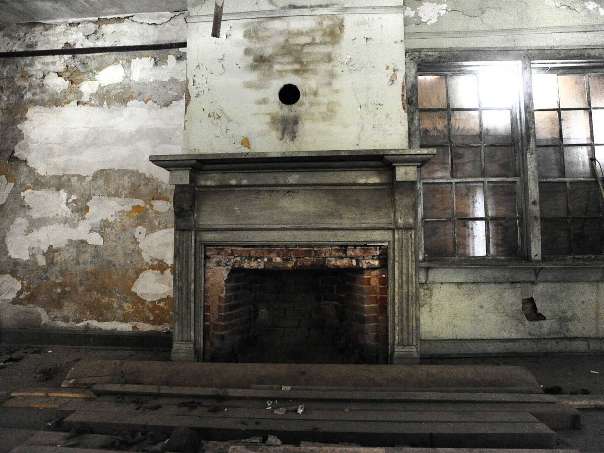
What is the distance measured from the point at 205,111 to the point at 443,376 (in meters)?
2.62

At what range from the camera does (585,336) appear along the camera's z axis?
8.94 feet

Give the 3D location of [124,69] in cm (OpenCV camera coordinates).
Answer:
(-180, -160, 337)

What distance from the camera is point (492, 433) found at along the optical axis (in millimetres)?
1691

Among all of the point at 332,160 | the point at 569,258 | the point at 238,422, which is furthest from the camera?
the point at 569,258

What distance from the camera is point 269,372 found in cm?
221

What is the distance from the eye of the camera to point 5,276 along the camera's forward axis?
3448 millimetres

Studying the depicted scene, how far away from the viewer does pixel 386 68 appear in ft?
8.39

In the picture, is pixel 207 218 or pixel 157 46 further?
pixel 157 46

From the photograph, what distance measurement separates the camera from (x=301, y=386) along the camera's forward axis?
83.1 inches

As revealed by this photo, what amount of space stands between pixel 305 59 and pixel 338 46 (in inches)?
11.0

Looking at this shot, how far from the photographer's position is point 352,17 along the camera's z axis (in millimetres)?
2602

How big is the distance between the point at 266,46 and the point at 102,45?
1968 millimetres

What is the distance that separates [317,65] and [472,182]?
1.73m

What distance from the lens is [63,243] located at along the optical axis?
337 cm

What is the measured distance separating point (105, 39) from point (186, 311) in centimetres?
296

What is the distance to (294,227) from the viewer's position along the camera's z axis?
246cm

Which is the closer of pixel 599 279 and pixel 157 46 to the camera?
pixel 599 279

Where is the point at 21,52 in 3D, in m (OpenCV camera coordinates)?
(-2.94, -1.83, 3.50)

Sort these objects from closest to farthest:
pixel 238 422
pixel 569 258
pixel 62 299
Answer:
pixel 238 422 → pixel 569 258 → pixel 62 299

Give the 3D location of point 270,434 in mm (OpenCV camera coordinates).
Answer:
(-169, 1127, 1778)

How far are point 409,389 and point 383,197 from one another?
1.30m

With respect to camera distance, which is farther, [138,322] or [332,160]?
[138,322]
